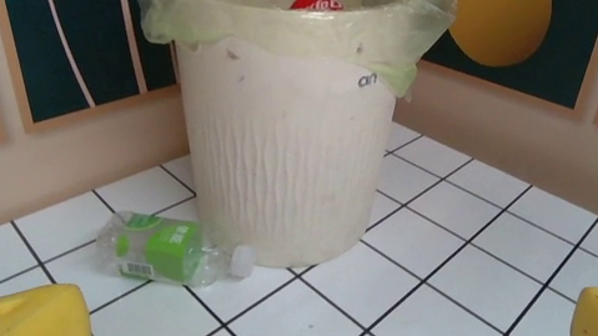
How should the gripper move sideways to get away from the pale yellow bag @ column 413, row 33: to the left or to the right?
left

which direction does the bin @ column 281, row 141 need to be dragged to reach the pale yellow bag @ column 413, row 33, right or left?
right

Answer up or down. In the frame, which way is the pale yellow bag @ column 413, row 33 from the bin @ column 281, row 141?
up

